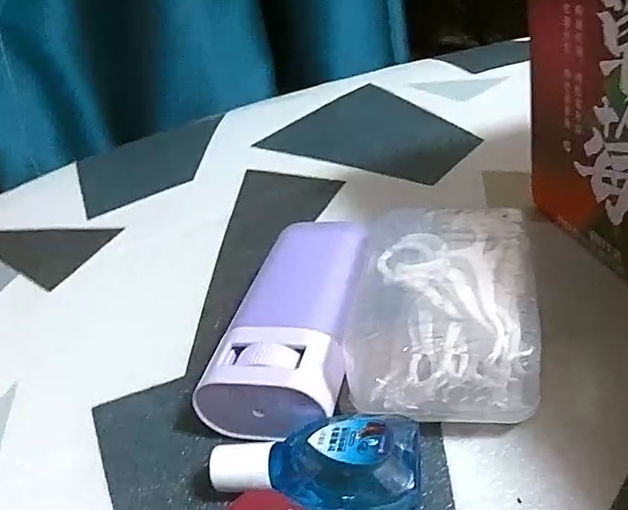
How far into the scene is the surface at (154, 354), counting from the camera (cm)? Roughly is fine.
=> Roughly 23 cm
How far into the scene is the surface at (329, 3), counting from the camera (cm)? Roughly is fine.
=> Roughly 48 cm
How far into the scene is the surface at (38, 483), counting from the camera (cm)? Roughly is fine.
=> Roughly 19 cm
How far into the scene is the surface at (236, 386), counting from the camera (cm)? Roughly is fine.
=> Roughly 18 cm
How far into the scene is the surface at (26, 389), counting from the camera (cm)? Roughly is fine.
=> Roughly 23 cm
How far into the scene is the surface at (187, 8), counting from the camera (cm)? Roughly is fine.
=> Roughly 42 cm
